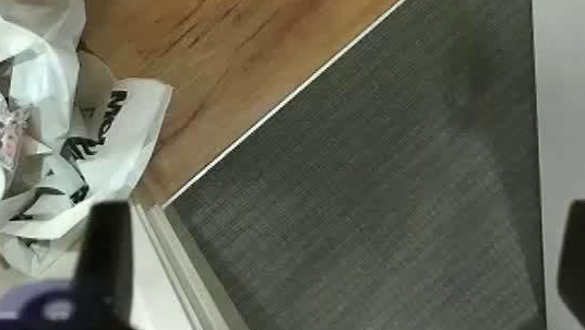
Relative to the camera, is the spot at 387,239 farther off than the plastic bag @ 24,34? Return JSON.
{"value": true}
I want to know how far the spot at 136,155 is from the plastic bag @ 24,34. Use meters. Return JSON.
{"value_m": 0.214}
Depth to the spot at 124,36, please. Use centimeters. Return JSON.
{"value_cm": 128.1}
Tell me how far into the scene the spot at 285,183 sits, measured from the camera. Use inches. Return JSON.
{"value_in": 58.8}
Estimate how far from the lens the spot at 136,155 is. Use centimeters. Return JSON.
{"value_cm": 103.2}
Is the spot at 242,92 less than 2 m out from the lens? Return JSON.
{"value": true}
